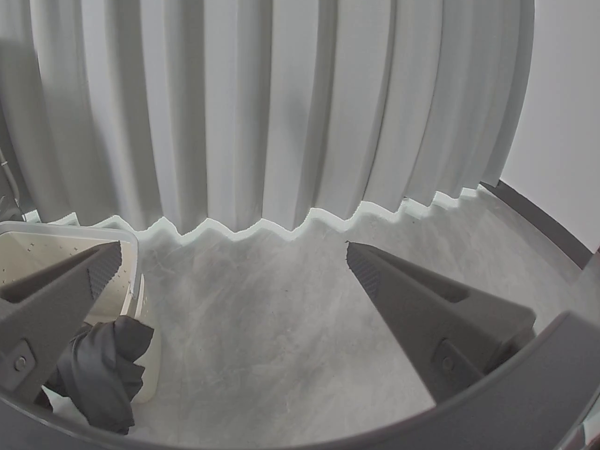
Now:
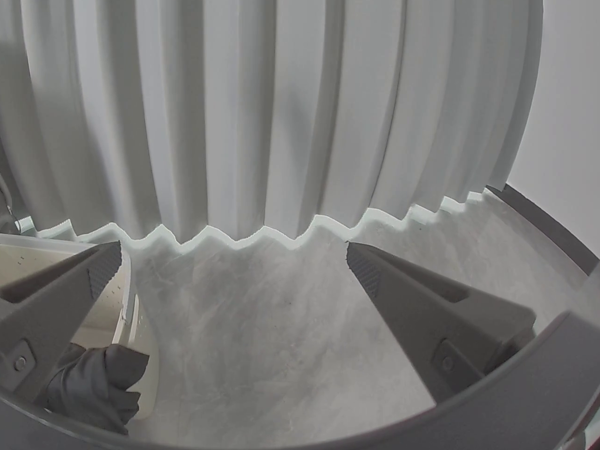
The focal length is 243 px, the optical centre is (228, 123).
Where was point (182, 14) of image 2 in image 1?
[185, 17]
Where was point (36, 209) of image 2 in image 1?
[42, 203]
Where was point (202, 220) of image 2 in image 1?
[203, 213]
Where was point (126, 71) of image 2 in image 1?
[132, 70]
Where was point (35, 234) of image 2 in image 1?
[42, 224]
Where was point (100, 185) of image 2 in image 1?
[105, 179]
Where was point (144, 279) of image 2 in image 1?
[147, 268]
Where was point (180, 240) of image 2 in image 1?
[181, 232]
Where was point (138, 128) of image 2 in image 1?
[142, 124]
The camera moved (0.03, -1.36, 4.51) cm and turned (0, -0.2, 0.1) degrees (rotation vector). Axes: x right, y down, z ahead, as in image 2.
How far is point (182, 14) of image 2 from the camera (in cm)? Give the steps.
Match in image 1: (185, 17)
Lens distortion: too large to triangulate
Estimated depth: about 59.7 cm
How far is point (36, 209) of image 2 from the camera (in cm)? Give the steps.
Match in image 1: (42, 203)
Lens distortion: too large to triangulate
Estimated depth: about 76.2 cm
